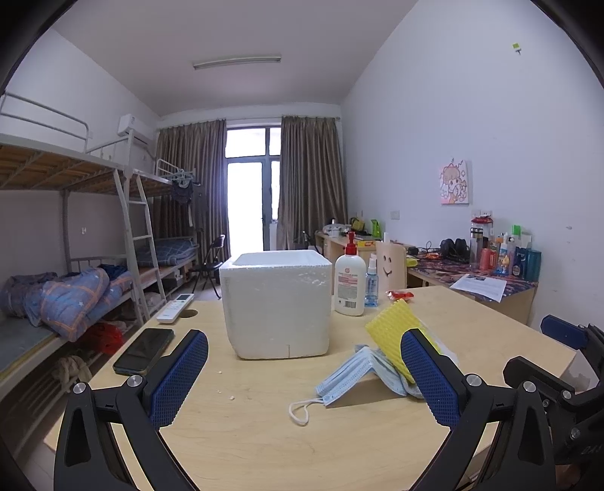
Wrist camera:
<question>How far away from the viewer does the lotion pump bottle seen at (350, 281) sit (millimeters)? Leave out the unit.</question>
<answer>523</answer>
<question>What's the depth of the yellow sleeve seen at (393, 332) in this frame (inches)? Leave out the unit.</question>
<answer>11.0</answer>
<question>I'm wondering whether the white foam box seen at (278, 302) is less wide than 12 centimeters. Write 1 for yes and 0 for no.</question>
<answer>0</answer>
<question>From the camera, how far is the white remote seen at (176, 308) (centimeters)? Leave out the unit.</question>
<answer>52.1</answer>
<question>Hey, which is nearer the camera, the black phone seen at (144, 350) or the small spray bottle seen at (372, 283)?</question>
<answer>black phone</answer>
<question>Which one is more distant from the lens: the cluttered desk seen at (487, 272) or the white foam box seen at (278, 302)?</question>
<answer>cluttered desk</answer>
